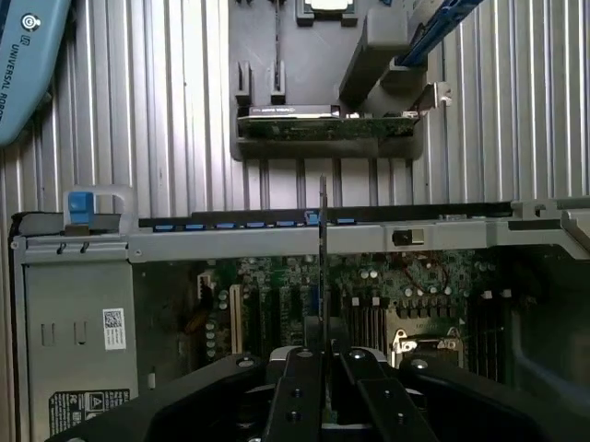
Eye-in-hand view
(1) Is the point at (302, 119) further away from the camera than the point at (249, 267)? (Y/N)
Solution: N.
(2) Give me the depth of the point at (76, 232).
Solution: Roughly 22.8 cm from the viewpoint.
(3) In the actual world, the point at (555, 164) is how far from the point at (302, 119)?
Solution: They're about 29.9 cm apart.
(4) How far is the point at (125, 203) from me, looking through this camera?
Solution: About 25.4 cm.
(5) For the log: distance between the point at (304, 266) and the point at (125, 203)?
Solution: 18.8 cm
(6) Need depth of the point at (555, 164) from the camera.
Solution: 40.1 cm.
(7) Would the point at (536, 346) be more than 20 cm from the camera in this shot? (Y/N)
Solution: Y.
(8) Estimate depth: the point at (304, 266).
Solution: I'd say 37.7 cm.
